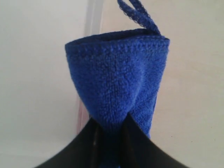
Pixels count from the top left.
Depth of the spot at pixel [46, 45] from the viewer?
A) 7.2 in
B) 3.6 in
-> A
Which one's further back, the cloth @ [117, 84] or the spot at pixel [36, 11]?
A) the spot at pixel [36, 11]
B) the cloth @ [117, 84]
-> A
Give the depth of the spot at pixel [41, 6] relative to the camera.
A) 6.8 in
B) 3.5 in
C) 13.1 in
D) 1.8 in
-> A
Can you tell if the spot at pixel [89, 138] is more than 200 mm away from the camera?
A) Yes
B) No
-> B
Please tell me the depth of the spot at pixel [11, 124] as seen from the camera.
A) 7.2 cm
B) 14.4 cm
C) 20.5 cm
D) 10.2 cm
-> C
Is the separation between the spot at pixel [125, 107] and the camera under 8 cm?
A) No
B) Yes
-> A
